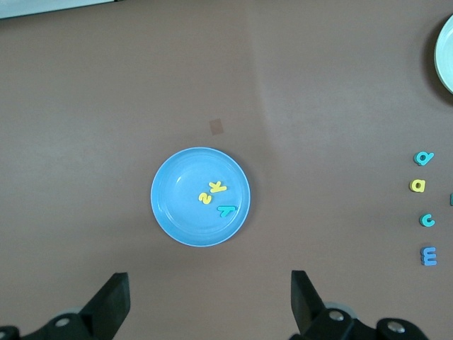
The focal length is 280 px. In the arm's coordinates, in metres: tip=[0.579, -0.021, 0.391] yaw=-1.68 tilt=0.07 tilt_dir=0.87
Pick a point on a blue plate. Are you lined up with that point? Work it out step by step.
Blue plate: pixel (197, 219)
Going straight down, the gripper lands at: (234, 193)
Error right in the image ≈ -0.079 m
Error up in the image ≈ -0.053 m
Image right, in the arm's axes = (cos(yaw), sin(yaw)) = (cos(-1.68), sin(-1.68)) = (-0.109, -0.994)
Image up, in the arm's axes = (-sin(yaw), cos(yaw)) = (0.994, -0.109)
Move = error right * image right + error up * image up = -0.079 * (-0.109, -0.994) + (-0.053) * (0.994, -0.109) = (-0.044, 0.084) m
Target = tip + move = (0.579, -0.021) + (-0.044, 0.084) = (0.535, 0.063) m
Distance to move = sqrt((-0.044)^2 + 0.084^2) = 0.095 m
Lined up (within 0.02 m)? 0.095 >= 0.02, so no
